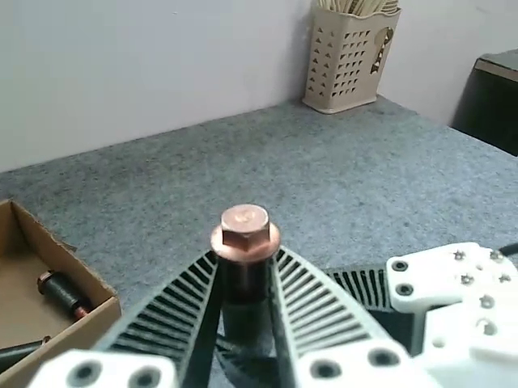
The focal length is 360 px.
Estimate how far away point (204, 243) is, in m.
0.360
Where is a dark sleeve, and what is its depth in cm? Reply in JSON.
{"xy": [244, 294], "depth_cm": 11.5}
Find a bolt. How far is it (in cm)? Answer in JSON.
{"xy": [245, 229], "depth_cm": 10.4}
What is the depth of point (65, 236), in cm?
35.0
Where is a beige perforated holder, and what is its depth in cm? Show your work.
Position in the image: (350, 52)
Edges: (344, 109), (357, 16)
Apparent size = sqrt((357 - 344)^2 + (109 - 16)^2) = 94 px
Actual size: about 15.6 cm
Distance from the camera = focal length * actual size / apparent size = 360 * 15.6 / 94 = 59.7 cm
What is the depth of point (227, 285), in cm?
11.3
